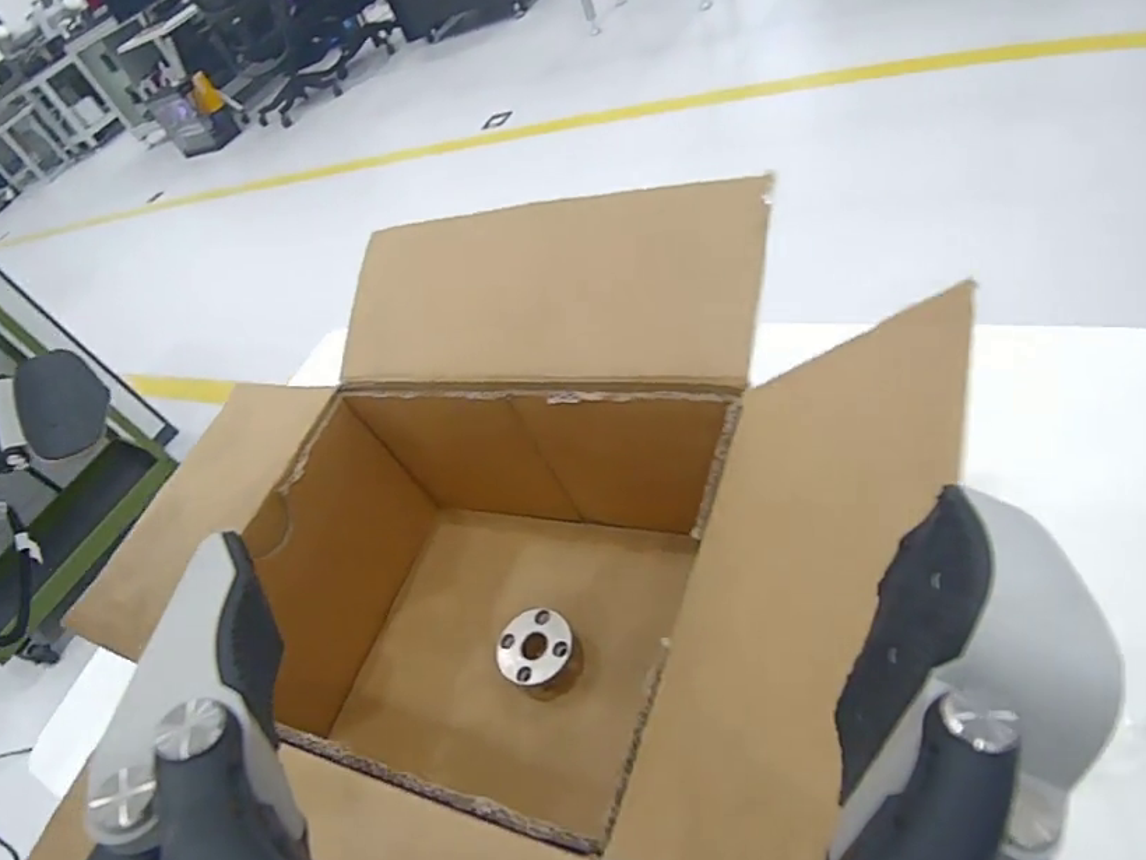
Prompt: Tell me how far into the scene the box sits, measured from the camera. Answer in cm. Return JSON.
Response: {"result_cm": 50.2}

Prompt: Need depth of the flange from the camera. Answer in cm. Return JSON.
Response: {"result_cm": 47.1}

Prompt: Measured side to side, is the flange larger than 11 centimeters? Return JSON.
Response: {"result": false}

